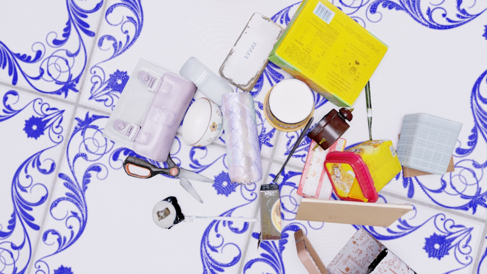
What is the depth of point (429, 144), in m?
0.688
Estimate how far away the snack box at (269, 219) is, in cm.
76.3
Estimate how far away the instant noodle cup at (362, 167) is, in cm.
74.2
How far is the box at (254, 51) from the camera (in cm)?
80.6
